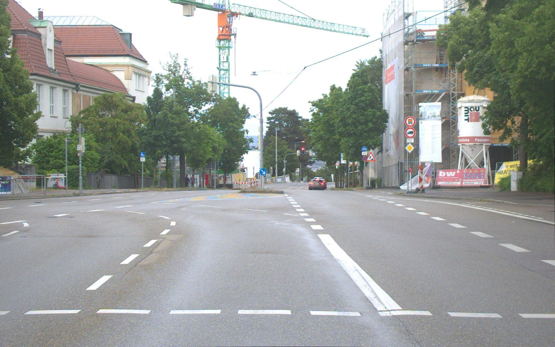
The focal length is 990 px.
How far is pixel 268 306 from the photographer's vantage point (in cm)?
1037

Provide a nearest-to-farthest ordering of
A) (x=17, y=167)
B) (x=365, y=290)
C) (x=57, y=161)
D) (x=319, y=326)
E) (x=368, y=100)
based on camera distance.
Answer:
(x=319, y=326)
(x=365, y=290)
(x=17, y=167)
(x=57, y=161)
(x=368, y=100)

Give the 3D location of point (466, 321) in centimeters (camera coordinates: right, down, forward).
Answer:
(185, 146, 959)

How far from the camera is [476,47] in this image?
56.0m

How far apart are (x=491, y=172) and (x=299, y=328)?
6295 centimetres

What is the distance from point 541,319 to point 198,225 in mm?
14397

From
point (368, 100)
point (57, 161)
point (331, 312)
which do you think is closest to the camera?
point (331, 312)

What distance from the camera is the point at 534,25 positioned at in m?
40.5

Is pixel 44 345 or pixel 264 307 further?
pixel 264 307

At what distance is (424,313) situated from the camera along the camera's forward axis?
997 cm

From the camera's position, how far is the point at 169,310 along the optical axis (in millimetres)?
9997

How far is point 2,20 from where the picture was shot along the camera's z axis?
59.5 meters

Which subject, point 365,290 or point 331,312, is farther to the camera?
point 365,290

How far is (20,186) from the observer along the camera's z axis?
4806 centimetres

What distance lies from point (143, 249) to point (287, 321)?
25.9 ft

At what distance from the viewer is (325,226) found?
2319 centimetres

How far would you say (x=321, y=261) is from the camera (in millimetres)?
15239

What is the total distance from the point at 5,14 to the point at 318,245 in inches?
1815

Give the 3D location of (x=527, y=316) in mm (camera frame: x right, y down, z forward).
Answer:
(2552, 1471, 10021)

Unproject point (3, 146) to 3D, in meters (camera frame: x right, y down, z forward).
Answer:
(-17.15, -1.47, 62.46)

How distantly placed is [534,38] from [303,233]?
20.5 meters

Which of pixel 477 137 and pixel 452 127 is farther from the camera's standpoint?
pixel 452 127

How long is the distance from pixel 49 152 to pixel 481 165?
100 ft
